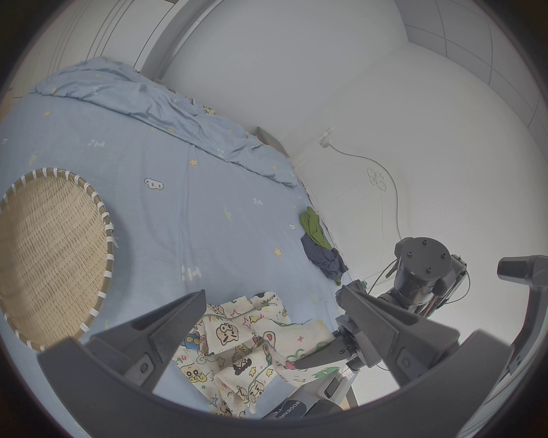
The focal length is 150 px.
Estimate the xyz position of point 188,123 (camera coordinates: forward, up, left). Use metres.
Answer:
(0.501, 0.398, 0.357)

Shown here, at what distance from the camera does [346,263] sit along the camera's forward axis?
1.052 m

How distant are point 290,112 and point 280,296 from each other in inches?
75.06

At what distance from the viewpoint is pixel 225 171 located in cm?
59.7

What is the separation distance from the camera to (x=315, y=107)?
1.553 m

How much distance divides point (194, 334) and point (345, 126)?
5.576ft

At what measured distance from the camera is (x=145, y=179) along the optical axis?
308 millimetres

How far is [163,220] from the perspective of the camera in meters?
0.300

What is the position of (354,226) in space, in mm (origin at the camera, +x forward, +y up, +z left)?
(1056, -58, -623)

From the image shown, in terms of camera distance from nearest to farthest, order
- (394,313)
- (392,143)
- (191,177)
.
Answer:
(394,313) < (191,177) < (392,143)

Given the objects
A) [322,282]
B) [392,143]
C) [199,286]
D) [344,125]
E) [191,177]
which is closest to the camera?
[199,286]

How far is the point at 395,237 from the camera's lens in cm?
84.3

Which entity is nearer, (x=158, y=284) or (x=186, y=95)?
(x=158, y=284)

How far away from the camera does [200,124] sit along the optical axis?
537 mm

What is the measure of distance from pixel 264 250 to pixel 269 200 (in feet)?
0.999

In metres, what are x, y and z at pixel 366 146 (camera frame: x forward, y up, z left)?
(1.053, 0.612, -0.780)

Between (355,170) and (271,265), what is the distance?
3.527 feet

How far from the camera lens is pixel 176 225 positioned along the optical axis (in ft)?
1.051

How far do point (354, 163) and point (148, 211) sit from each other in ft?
4.445

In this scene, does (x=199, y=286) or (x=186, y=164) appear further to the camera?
(x=186, y=164)

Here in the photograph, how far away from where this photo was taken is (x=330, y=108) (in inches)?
52.67

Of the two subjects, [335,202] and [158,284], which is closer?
[158,284]

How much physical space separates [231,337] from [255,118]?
1.879 metres
